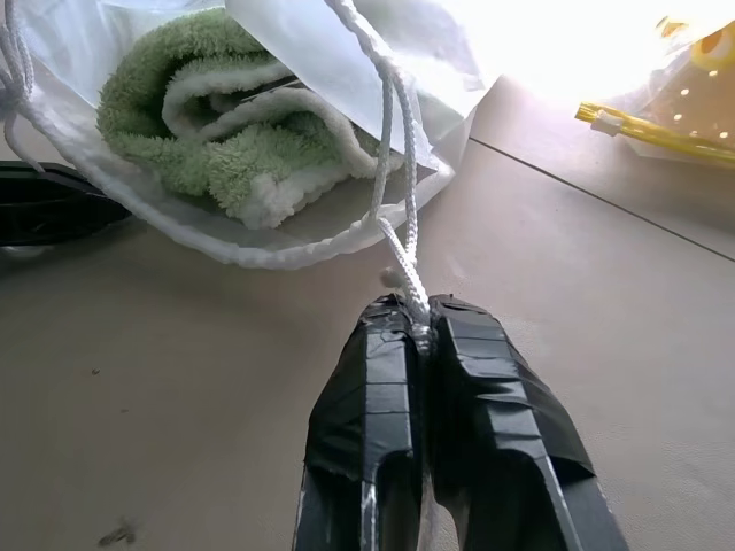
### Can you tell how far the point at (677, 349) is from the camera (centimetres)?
14.3

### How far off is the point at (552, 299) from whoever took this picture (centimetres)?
16.1

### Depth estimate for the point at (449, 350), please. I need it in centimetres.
6.9

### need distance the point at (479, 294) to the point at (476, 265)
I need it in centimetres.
1.5

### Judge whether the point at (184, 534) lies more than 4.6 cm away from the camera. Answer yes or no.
Yes

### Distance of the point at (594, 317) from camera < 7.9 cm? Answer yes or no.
No

